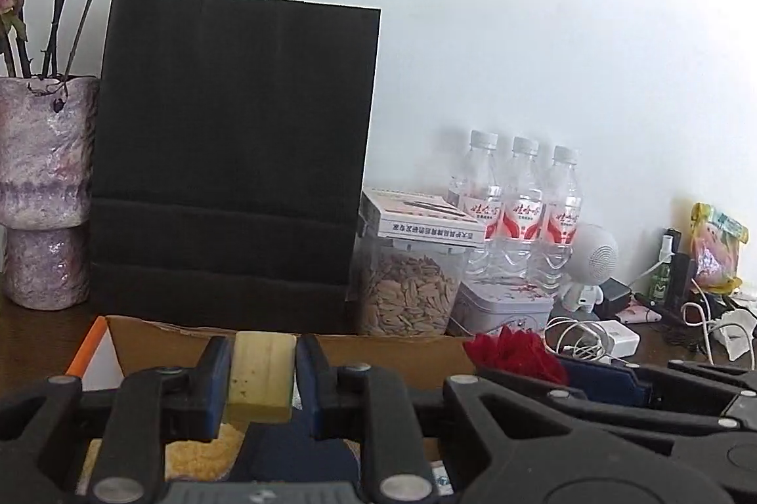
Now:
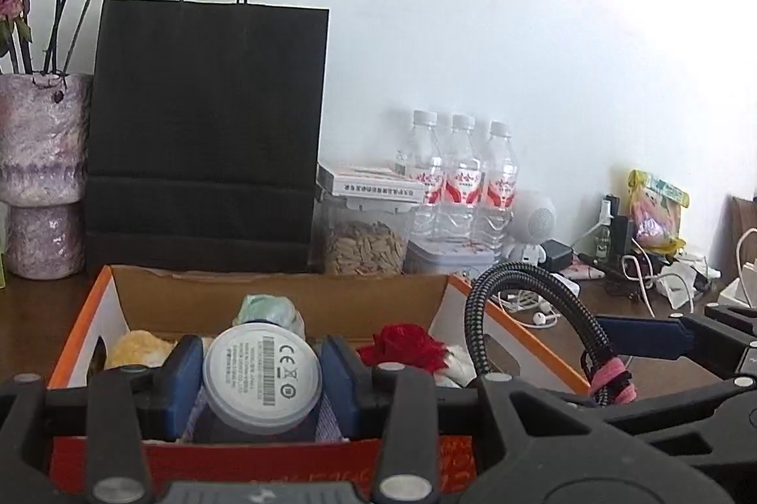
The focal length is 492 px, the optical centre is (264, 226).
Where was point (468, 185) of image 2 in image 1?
[527, 218]
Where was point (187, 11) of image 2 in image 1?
[211, 7]
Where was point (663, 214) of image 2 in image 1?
[722, 251]
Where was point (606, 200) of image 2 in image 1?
[668, 235]
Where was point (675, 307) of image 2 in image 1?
[733, 358]
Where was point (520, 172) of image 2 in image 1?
[584, 205]
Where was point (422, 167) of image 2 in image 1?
[478, 196]
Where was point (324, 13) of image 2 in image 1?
[375, 13]
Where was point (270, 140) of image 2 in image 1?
[307, 163]
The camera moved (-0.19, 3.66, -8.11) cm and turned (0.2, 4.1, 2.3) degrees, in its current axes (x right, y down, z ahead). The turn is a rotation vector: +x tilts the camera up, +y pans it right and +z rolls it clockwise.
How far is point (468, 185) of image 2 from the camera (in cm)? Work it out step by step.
Same point in image 1: (527, 218)
Lens distortion: too large to triangulate
Depth by eye ≈ 63.4 cm
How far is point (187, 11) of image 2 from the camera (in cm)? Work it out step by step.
Same point in image 1: (211, 7)
Lens distortion: too large to triangulate
Depth by eye ≈ 49.7 cm
